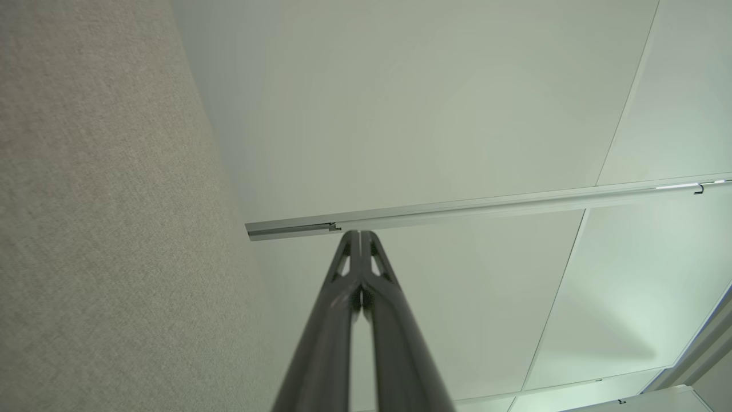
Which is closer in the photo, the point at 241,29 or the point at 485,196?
the point at 241,29

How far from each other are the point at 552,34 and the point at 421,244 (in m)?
0.579

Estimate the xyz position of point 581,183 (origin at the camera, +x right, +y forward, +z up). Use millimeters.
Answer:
(595, 762, 89)

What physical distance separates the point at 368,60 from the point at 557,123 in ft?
1.577

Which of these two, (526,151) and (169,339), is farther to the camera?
(526,151)

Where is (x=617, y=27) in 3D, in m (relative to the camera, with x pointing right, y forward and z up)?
(0.533, 0.563, 0.401)

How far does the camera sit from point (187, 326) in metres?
0.248

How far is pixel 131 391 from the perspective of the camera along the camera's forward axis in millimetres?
179

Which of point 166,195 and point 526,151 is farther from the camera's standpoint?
point 526,151

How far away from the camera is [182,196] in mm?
270

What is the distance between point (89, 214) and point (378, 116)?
553 mm

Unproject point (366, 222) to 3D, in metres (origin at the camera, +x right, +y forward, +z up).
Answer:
(0.001, 0.769, -0.016)

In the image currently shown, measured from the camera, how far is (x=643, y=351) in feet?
3.928

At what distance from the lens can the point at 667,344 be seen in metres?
1.168

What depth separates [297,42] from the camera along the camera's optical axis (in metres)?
0.540

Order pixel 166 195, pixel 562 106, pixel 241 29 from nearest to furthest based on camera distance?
pixel 166 195 → pixel 241 29 → pixel 562 106

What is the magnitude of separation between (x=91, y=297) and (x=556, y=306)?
1261 mm

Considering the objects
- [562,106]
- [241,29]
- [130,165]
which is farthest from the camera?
[562,106]

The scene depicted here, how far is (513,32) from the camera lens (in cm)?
56.0

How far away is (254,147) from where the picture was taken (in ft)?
2.102

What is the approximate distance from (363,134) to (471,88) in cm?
25.8

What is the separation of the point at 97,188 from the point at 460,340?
1.163m

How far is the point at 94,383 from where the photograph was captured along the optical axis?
15.4cm
